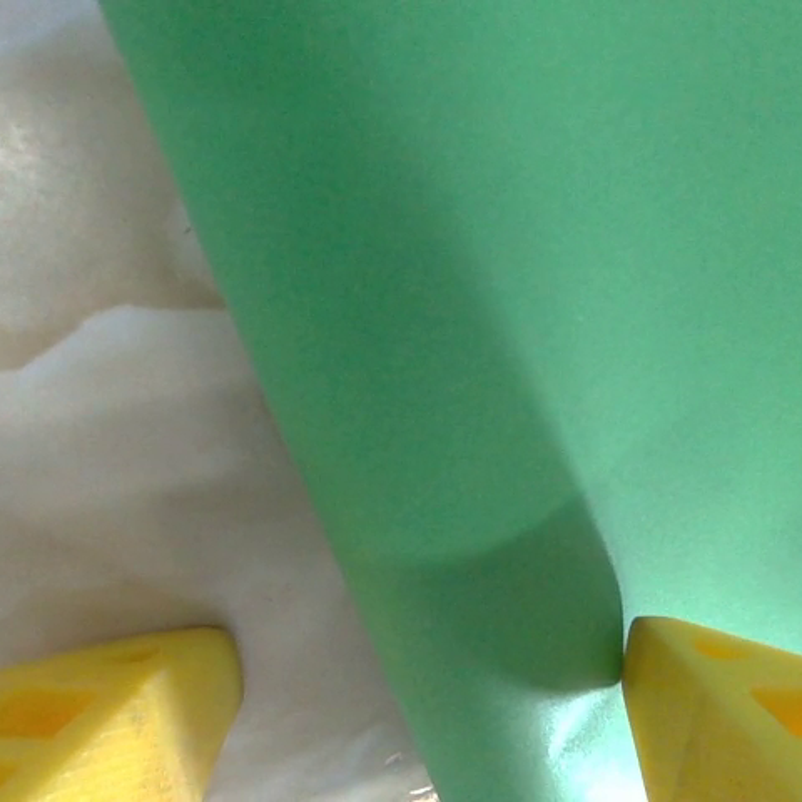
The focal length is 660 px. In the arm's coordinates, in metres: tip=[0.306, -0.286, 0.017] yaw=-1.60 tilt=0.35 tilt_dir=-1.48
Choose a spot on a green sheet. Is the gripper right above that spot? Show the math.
Green sheet: at (545, 254)
Going straight down, the gripper lands at: (417, 636)
Error right in the image ≈ 0.016 m
Error up in the image ≈ 0.055 m
Image right, in the arm's axes = (cos(yaw), sin(yaw)) = (cos(-1.60), sin(-1.60)) = (-0.029, -1.000)
Image up, in the arm's axes = (-sin(yaw), cos(yaw)) = (1.000, -0.029)
Move = error right × image right + error up × image up = 0.016 × (-0.029, -1.000) + 0.055 × (1.000, -0.029) = (0.055, -0.018) m
New position = tip + move = (0.306, -0.286) + (0.055, -0.018) = (0.361, -0.304) m
Length of the move = √(0.055² + (-0.018)²) = 0.058 m
Lined up (within 0.02 m)? 0.058 ≥ 0.02, so no
